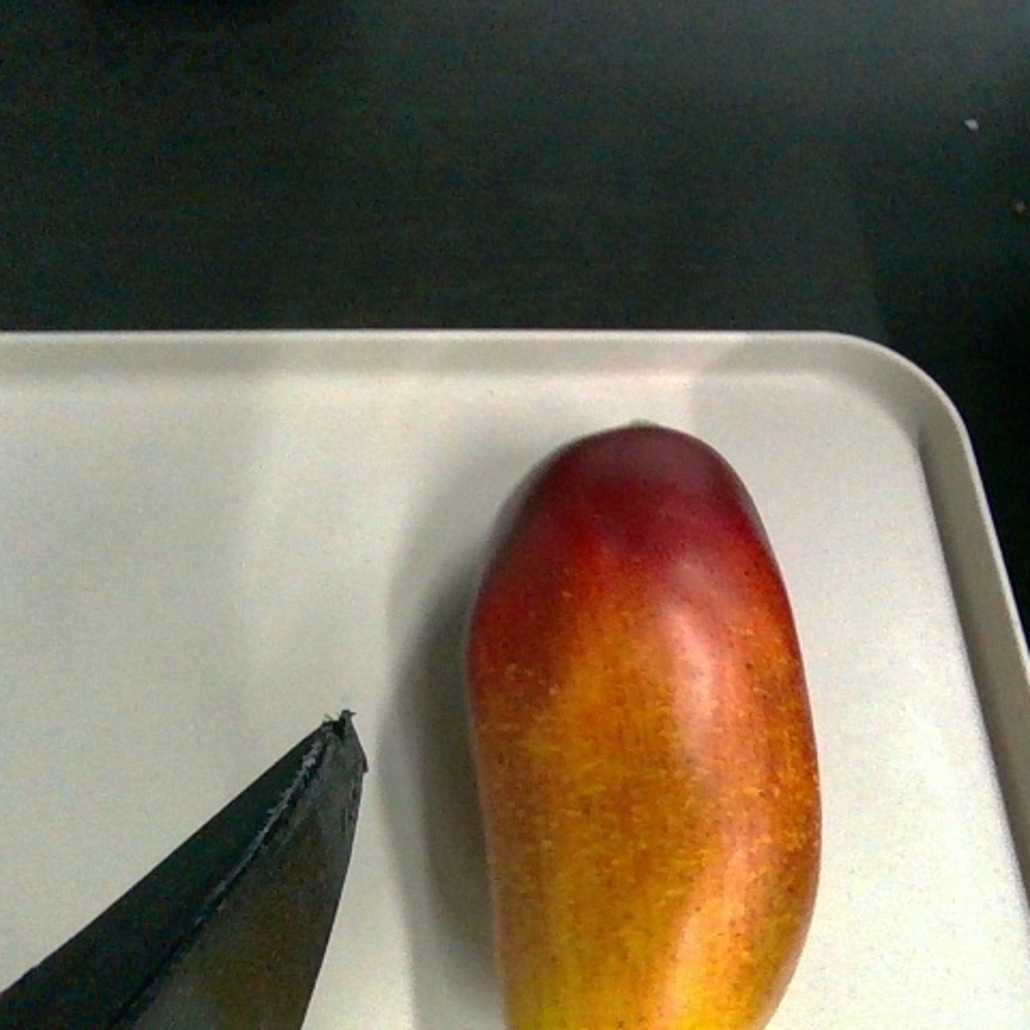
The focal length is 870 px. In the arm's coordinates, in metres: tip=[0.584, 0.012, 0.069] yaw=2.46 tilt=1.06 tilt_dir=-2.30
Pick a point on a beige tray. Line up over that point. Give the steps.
Beige tray: pixel (138, 556)
Going straight down, the gripper lands at: (677, 791)
Gap right in the picture ≈ -0.115 m
Gap up in the picture ≈ 0.067 m
Picture right, in the arm's axes = (cos(yaw), sin(yaw)) = (cos(2.46), sin(2.46)) = (-0.777, 0.630)
Picture up, in the arm's axes = (-sin(yaw), cos(yaw)) = (-0.630, -0.777)
Move = gap right × picture right + gap up × picture up = -0.115 × (-0.777, 0.630) + 0.067 × (-0.630, -0.777) = (0.047, -0.125) m
Goal = tip + move = (0.584, 0.012) + (0.047, -0.125) = (0.631, -0.113) m
Distance to move = √(0.047² + (-0.125)²) = 0.134 m
Lined up before the move (within 0.02 m)? 0.134 ≥ 0.02, so no
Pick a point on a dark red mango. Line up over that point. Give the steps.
Dark red mango: pixel (644, 732)
Going straight down, the gripper lands at: (677, 791)
Gap right in the picture ≈ -0.005 m
Gap up in the picture ≈ 0.009 m
Picture right, in the arm's axes = (cos(yaw), sin(yaw)) = (cos(2.46), sin(2.46)) = (-0.777, 0.630)
Picture up, in the arm's axes = (-sin(yaw), cos(yaw)) = (-0.630, -0.777)
Move = gap right × picture right + gap up × picture up = -0.005 × (-0.777, 0.630) + 0.009 × (-0.630, -0.777) = (-0.002, -0.010) m
Goal = tip + move = (0.584, 0.012) + (-0.002, -0.010) = (0.582, 0.002) m
Distance to move = √((-0.002)² + (-0.010)²) = 0.010 m
Lined up before the move (within 0.02 m)? 0.010 < 0.02, so yes
